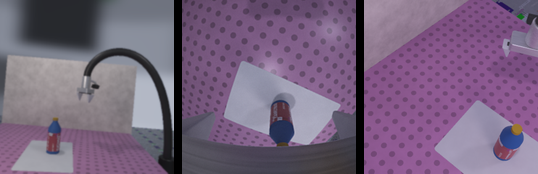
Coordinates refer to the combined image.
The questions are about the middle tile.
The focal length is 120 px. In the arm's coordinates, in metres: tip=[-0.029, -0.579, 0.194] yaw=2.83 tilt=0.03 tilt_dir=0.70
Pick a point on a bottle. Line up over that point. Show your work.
Bottle: pixel (281, 123)
Going straight down, the gripper lands at: (274, 59)
Offset right in the image ≈ 0.018 m
Offset up in the image ≈ -0.141 m
Image right, in the arm's axes = (cos(yaw), sin(yaw)) = (cos(2.83), sin(2.83)) = (-0.952, 0.307)
Image up, in the arm's axes = (-sin(yaw), cos(yaw)) = (-0.307, -0.952)
Move = offset right · image right + offset up · image up = 0.018 · (-0.952, 0.307) + (-0.141) · (-0.307, -0.952) = (0.026, 0.140) m
New position = tip + move = (-0.029, -0.579) + (0.026, 0.140) = (-0.003, -0.439) m
Distance to move = √(0.026² + 0.140²) = 0.142 m
Lined up to begin with (within 0.02 m)? 0.142 ≥ 0.02, so no
